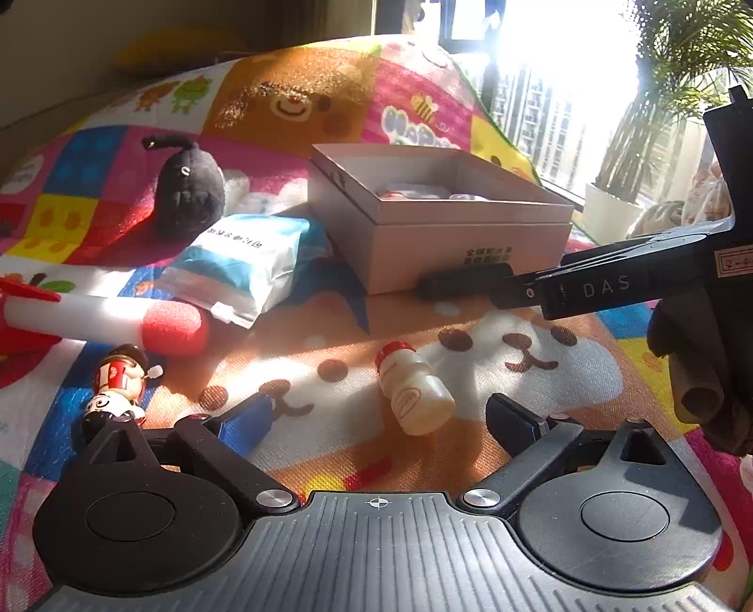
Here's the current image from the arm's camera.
Q1. If a robot misplaced the red-tipped white foam toy near (104, 320) onto the small yoghurt bottle near (414, 393)'s location, which direction in the image fixes it, right or left?
A1. Left.

Q2. A hand reaching in from which edge of the photo is less likely to knock the red-tipped white foam toy near (104, 320), left or right?
A2. Right.

Q3. Measuring distance in pixels from the image's bottom edge, which of the small yoghurt bottle near (414, 393) or the black plush toy near (188, 193) is closer?
A3. The small yoghurt bottle.

Q4. If sunlight bounced off a mirror at the small yoghurt bottle near (414, 393) and landed on the black plush toy near (188, 193), which way in the frame would the reflected light travel, left or right?
A4. Left.

Q5. Assuming identical actual sizes, which would cover fewer pixels: the black plush toy near (188, 193) or the small yoghurt bottle near (414, 393)?
A5. The black plush toy.

